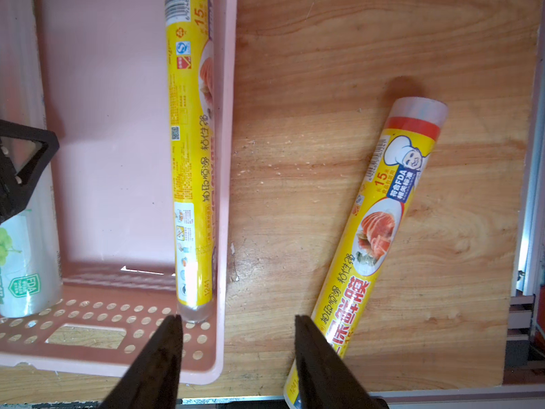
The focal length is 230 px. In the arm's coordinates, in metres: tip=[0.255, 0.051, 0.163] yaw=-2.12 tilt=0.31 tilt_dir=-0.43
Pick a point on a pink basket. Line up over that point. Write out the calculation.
Pink basket: pixel (100, 44)
Going straight down, the gripper lands at: (250, 228)
Error right in the picture ≈ -0.145 m
Error up in the picture ≈ 0.168 m
Picture right, in the arm's axes = (cos(yaw), sin(yaw)) = (cos(-2.12), sin(-2.12)) = (-0.522, -0.853)
Picture up, in the arm's axes = (-sin(yaw), cos(yaw)) = (0.853, -0.522)
Move = error right * picture right + error up * picture up = -0.145 * (-0.522, -0.853) + 0.168 * (0.853, -0.522) = (0.219, 0.036) m
Target = tip + move = (0.255, 0.051) + (0.219, 0.036) = (0.474, 0.087) m
Length of the move = sqrt(0.219^2 + 0.036^2) = 0.222 m
Lined up before moving (within 0.02 m)? 0.222 >= 0.02, so no
